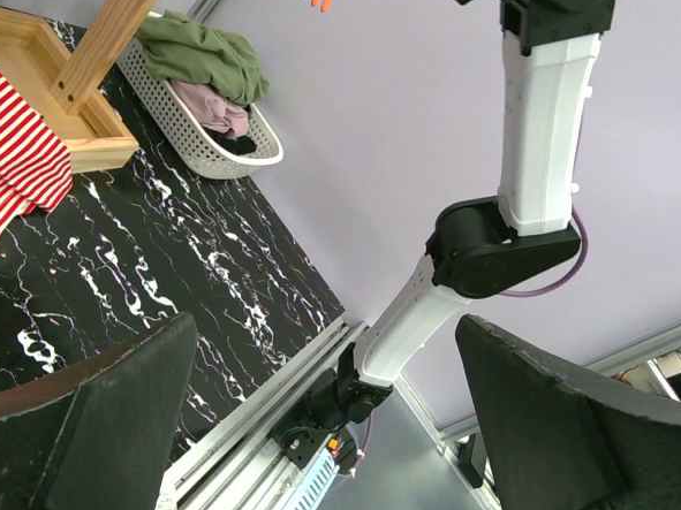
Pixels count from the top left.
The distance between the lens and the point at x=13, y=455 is 6 centimeters.
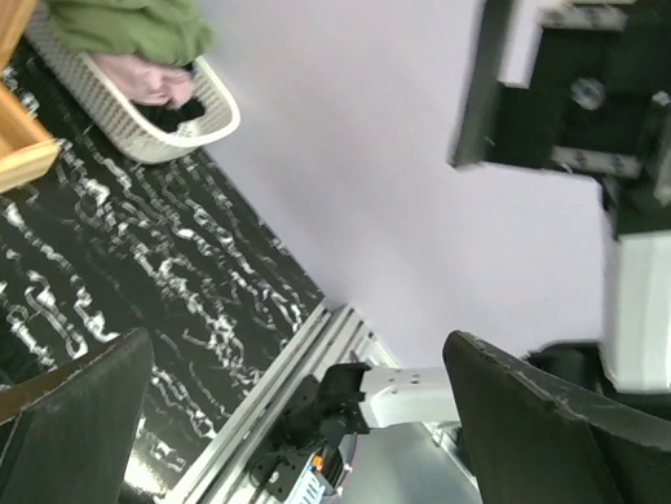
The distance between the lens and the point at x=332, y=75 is 80 centimeters.
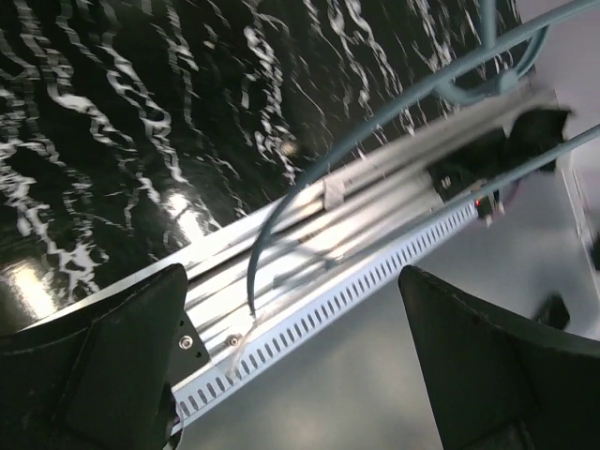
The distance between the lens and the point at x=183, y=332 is 38 centimeters.
